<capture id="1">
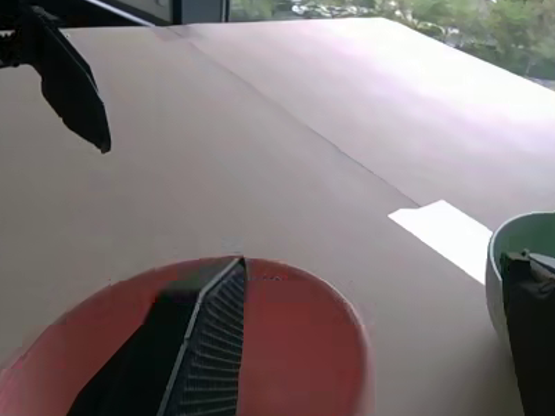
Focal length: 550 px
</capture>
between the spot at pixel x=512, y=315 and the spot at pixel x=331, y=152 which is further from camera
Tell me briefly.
The spot at pixel x=331, y=152.
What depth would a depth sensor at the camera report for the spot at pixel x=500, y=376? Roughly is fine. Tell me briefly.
Maybe 28 centimeters.
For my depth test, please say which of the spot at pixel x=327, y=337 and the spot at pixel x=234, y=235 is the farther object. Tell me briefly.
Probably the spot at pixel x=234, y=235.
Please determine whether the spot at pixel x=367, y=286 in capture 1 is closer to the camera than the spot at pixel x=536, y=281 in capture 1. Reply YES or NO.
NO
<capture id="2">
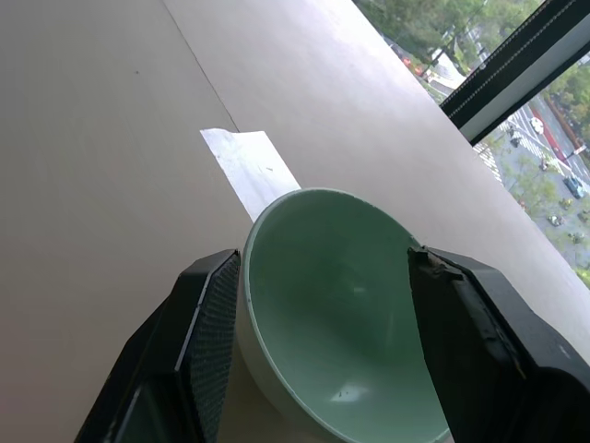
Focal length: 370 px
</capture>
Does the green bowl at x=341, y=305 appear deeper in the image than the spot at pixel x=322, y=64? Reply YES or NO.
NO
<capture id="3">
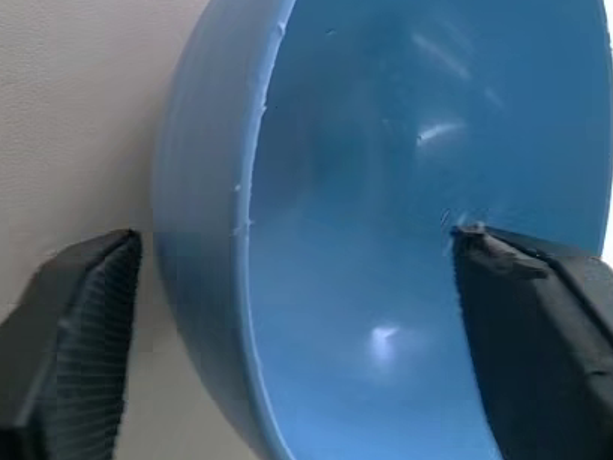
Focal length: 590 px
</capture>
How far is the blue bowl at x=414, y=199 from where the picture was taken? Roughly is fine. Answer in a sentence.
Its depth is about 17 centimeters.
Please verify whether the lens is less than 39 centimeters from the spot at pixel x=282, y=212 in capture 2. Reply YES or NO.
YES
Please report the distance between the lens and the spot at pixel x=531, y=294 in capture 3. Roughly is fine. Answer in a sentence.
I'd estimate 8 centimeters.
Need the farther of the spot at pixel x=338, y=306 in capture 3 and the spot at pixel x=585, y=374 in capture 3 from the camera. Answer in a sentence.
The spot at pixel x=338, y=306 in capture 3 is further away.
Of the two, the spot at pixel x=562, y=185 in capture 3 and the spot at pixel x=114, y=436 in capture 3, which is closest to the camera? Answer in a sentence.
The spot at pixel x=114, y=436 in capture 3 is closer to the camera.
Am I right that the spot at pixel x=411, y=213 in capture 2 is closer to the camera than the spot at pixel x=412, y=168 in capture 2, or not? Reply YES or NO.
YES
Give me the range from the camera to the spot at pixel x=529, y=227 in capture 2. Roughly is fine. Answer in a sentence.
Its depth is about 52 centimeters.
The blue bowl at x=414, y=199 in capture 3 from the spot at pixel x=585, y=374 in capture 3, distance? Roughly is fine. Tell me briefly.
Best guess: 11 centimeters.
